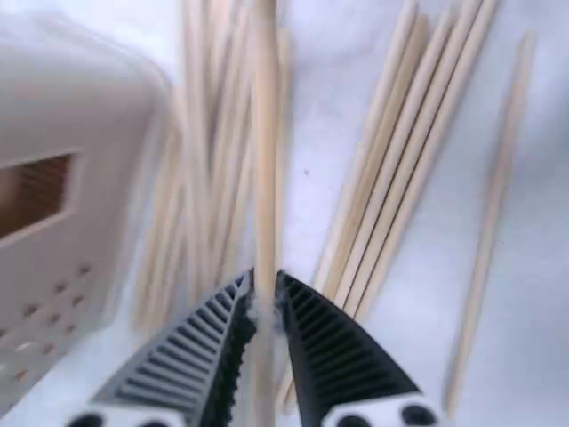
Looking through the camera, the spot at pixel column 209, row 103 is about 16.4 centimeters away.
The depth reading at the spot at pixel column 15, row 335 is 13.8 centimeters.
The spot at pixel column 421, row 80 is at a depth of 15.1 centimeters.
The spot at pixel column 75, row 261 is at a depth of 15.7 centimeters.
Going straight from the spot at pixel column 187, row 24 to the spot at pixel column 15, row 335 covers 12.9 centimeters.
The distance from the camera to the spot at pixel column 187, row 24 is 15.7 centimeters.
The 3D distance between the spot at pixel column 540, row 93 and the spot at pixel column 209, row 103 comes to 12.6 centimeters.
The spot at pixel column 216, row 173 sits 17.5 centimeters from the camera.
